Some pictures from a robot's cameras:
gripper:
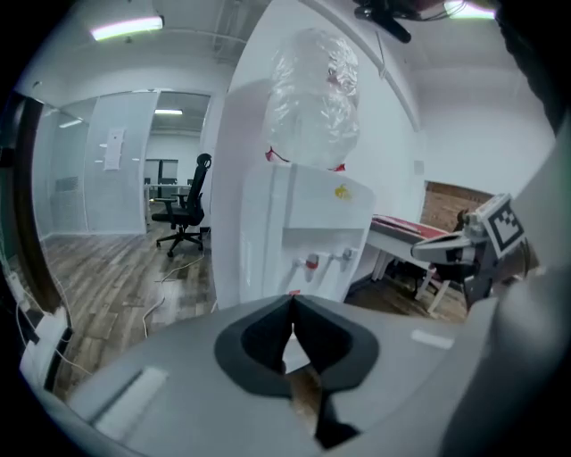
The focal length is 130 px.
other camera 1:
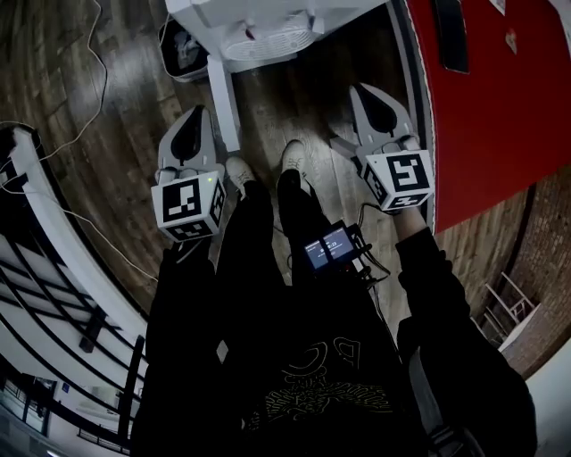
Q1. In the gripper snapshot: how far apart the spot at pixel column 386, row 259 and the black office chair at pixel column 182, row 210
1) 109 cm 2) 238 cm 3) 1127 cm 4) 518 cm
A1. 2

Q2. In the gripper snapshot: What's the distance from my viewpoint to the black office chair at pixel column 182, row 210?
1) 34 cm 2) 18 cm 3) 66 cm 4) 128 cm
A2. 4

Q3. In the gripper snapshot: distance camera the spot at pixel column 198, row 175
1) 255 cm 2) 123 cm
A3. 2

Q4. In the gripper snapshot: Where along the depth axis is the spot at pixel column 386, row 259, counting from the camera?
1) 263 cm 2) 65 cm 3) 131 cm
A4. 3

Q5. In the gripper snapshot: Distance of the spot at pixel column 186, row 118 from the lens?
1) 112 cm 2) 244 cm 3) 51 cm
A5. 2

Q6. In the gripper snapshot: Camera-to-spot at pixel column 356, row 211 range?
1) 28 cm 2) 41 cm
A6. 1

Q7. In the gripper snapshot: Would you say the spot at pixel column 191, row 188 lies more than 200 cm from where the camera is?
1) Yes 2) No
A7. 2

